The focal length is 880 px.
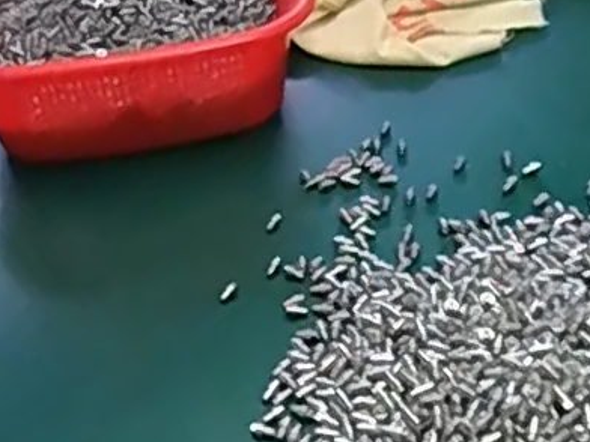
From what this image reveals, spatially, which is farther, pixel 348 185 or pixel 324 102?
pixel 324 102

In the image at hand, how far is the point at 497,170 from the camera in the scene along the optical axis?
18.27 inches

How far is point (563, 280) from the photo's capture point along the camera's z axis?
0.395 meters

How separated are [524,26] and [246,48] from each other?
0.209m

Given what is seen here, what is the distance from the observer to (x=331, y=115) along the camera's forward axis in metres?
0.515

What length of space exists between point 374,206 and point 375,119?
3.15 inches

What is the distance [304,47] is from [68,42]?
0.155 m

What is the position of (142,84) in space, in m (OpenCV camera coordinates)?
(-0.080, -0.071, 0.451)

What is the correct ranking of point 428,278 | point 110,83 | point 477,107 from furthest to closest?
point 477,107 → point 110,83 → point 428,278

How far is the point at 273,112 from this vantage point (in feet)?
1.649

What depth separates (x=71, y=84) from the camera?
0.447 m

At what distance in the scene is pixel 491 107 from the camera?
1.659 ft

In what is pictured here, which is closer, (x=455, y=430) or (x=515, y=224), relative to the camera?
(x=455, y=430)

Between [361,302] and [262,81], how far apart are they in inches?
5.93

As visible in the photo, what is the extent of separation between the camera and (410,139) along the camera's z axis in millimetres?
490

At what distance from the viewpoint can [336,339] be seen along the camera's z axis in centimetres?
37.5

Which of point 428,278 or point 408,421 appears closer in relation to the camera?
point 408,421

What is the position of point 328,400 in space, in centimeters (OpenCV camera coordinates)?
(1.3, 7.2, 35.1)

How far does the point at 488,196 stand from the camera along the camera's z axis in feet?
1.482

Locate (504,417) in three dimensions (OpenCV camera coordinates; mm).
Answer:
(78, 74, 335)

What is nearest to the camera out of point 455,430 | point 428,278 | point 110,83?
point 455,430

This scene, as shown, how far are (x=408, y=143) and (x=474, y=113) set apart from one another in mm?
47

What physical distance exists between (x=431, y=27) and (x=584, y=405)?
302 millimetres
